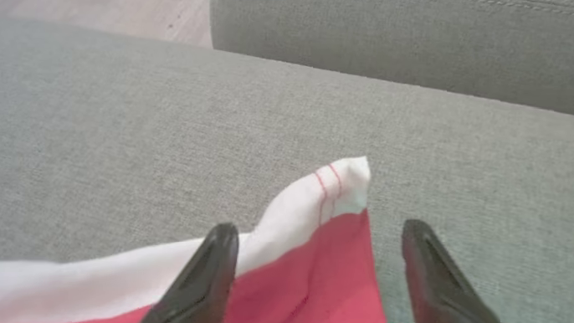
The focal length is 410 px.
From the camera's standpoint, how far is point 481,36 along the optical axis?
30.8cm

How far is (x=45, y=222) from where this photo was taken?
0.173 meters

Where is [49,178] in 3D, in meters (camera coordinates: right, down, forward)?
(-0.105, 0.008, 0.188)

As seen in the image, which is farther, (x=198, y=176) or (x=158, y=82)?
(x=158, y=82)

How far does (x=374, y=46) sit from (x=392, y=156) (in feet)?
0.630

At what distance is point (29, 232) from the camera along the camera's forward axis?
0.171 meters

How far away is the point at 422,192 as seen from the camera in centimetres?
15.9

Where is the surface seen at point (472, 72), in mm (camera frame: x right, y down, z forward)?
(143, -69, 317)

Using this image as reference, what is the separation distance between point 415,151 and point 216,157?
86mm

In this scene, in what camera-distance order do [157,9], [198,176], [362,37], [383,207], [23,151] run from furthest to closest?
[157,9], [362,37], [23,151], [198,176], [383,207]

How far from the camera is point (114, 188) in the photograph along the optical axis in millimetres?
180

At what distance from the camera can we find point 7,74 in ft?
0.813

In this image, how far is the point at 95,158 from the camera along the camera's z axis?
0.193 metres

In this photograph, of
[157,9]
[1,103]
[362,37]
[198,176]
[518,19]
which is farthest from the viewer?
[157,9]

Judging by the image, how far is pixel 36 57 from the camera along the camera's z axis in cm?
25.5

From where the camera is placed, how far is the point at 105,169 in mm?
188

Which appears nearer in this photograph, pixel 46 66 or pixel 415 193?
pixel 415 193

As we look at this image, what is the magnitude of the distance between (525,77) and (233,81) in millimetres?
229

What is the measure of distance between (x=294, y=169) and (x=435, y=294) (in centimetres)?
10.0

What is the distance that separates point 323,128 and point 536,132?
94 millimetres

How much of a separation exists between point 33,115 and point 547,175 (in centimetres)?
24.2

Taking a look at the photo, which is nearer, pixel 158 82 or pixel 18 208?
pixel 18 208

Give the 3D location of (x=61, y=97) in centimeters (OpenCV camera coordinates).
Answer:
(-11.8, -3.3, 22.6)
